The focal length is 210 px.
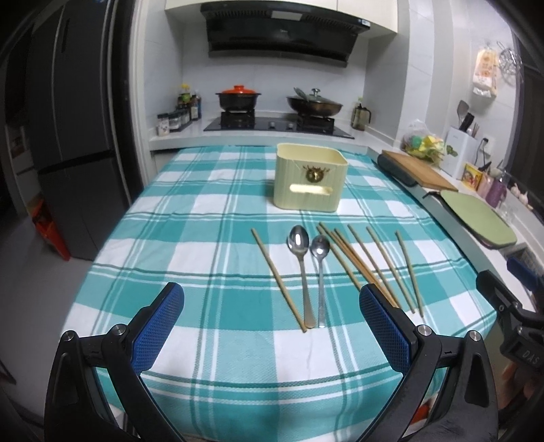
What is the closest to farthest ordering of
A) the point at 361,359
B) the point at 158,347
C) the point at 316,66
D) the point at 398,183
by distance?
the point at 158,347 → the point at 361,359 → the point at 398,183 → the point at 316,66

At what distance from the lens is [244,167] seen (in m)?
0.672

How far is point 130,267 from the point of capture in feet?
1.021

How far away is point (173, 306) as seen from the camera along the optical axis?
0.314 ft

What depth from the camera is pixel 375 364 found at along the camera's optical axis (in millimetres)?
204

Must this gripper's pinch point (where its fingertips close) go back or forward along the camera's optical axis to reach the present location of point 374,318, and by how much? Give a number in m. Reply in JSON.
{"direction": "back", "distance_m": 0.043}

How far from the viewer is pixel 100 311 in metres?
0.228

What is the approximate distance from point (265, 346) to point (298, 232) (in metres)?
0.214

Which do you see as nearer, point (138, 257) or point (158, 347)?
point (158, 347)

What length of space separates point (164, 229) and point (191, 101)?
1.052 m

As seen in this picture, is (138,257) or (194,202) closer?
(138,257)

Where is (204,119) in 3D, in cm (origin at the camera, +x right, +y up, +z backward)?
(-41.5, 66.4, -116.3)

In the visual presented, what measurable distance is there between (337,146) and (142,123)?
87.3cm

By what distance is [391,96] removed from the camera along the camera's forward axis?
0.890 meters

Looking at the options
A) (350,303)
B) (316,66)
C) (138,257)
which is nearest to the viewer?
(350,303)

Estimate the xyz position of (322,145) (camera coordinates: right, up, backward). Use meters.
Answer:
(0.233, 0.355, -0.869)

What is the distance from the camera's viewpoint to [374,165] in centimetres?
81.7

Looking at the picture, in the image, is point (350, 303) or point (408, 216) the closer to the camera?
point (350, 303)

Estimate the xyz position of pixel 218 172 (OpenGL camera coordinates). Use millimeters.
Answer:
(-163, 166, -635)

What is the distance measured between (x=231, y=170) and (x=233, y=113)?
1.793ft

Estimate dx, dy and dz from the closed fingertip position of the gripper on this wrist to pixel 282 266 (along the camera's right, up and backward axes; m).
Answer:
(0.021, -0.035, -0.218)

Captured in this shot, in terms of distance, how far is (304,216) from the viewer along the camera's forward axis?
1.544ft

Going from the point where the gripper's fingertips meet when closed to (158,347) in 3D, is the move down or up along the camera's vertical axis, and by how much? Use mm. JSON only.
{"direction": "down", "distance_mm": 21}

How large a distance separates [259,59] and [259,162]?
909mm

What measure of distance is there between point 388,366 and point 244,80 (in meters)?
1.500

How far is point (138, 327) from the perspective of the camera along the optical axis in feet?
0.213

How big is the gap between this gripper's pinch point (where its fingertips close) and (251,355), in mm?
156
